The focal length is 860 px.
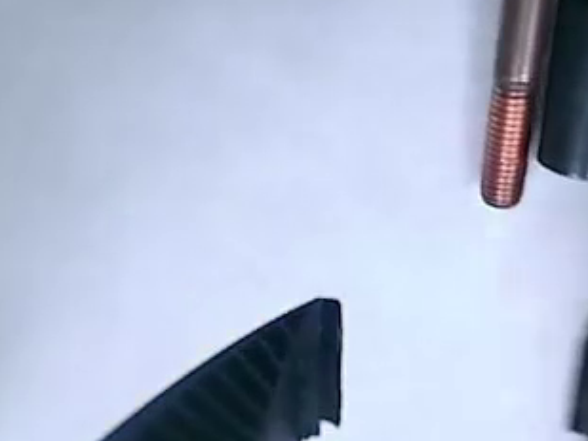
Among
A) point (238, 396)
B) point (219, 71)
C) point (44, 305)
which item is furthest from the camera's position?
point (44, 305)

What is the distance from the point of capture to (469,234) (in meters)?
0.190

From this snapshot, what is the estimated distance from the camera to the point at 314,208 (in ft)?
0.630

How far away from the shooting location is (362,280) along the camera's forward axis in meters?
0.199

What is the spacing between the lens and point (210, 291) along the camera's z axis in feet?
0.676

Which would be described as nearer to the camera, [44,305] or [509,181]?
[509,181]

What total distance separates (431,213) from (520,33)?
0.047 metres

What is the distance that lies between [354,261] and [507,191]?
0.134ft

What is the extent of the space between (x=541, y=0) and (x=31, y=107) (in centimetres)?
10.8

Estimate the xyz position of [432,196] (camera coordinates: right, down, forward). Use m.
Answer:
(0.031, -0.005, 0.187)

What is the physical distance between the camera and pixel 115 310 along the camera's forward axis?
0.212 m

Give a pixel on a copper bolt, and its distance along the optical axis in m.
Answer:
(531, 18), 0.156 m

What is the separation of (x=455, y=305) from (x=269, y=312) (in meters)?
0.044

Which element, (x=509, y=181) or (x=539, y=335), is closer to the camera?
(x=509, y=181)

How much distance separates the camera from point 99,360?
8.65 inches

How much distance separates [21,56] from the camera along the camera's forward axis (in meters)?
0.185

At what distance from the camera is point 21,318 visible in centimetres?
21.7

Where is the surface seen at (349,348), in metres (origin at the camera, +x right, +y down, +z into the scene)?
(0.013, 0.031, 0.209)
